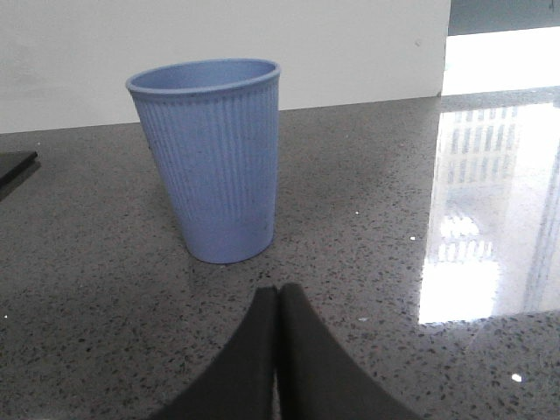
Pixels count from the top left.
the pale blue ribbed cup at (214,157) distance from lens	21.8cm.
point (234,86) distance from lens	20.0cm.
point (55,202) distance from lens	35.7cm.
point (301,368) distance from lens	7.5cm.
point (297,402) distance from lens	6.6cm.
